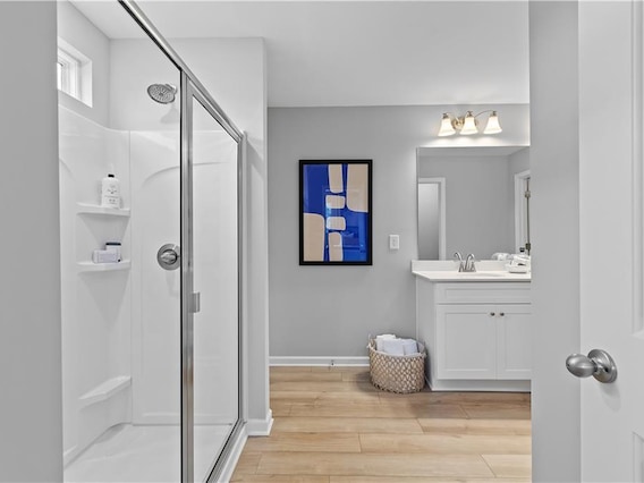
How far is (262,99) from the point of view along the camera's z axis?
8.36 feet

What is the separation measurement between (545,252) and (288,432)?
6.04 ft

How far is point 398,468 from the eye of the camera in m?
2.05

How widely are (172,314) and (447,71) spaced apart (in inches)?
101

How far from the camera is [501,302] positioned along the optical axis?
3091mm

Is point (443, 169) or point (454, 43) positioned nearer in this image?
point (454, 43)

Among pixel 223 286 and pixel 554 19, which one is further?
pixel 223 286

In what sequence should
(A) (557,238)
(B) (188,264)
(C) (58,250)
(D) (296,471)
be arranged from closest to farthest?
(C) (58,250) → (A) (557,238) → (B) (188,264) → (D) (296,471)

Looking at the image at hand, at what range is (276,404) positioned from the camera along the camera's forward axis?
2.89m

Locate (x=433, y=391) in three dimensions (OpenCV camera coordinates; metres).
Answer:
(0.83, 1.12, 3.14)

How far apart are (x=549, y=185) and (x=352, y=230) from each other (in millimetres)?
2601

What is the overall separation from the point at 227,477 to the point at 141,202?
1.33m

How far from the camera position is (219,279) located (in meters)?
2.04

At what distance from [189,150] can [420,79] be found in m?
2.18

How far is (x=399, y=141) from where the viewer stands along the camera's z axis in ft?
12.4

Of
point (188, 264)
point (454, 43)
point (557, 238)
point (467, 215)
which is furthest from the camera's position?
point (467, 215)

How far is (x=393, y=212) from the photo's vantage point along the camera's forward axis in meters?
3.79

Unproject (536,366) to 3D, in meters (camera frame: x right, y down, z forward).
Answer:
(0.66, 0.38, 1.30)

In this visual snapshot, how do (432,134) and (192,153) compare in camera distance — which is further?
(432,134)

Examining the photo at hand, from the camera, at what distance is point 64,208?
3.74 feet

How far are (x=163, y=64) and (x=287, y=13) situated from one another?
3.38 feet

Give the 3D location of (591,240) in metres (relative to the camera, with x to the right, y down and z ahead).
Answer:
(0.49, 0.00, 0.76)

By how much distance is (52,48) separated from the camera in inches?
19.6
